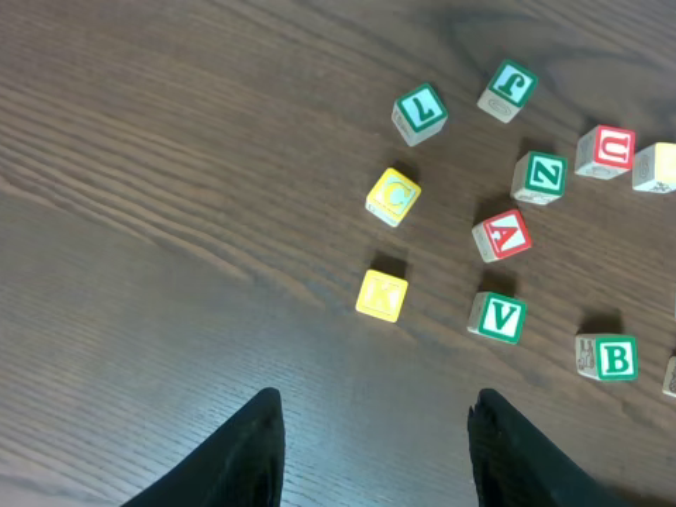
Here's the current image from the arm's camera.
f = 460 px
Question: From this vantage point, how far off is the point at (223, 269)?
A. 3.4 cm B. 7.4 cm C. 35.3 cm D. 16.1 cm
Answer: C

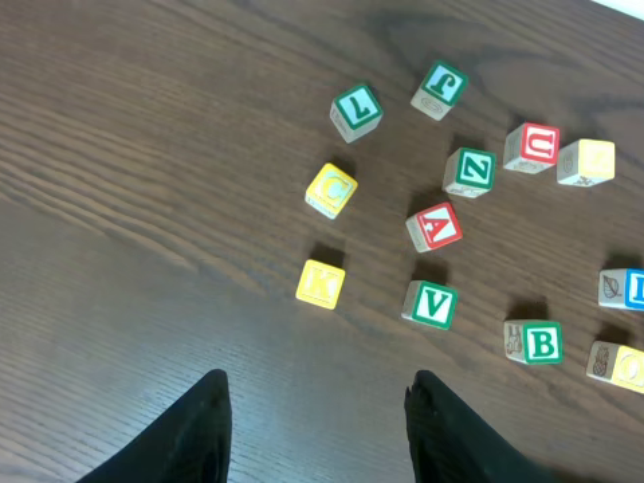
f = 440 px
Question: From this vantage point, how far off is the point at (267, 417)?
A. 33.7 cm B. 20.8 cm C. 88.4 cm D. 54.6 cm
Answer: A

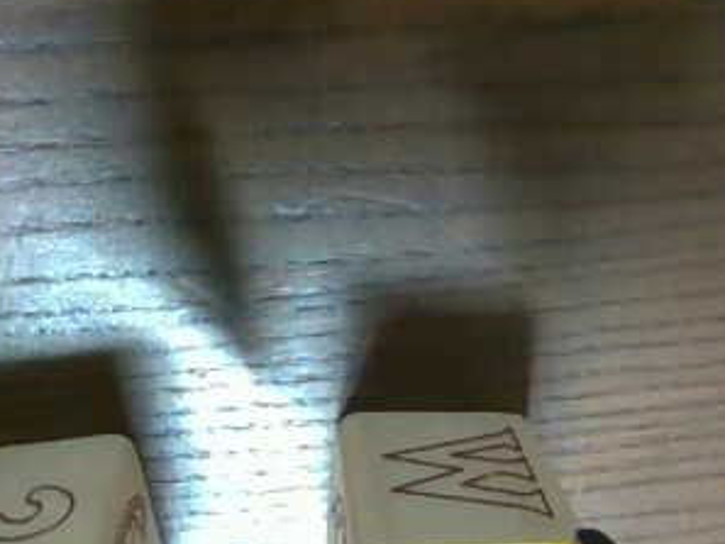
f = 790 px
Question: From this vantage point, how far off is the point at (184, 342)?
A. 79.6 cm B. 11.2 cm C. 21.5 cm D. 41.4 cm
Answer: B

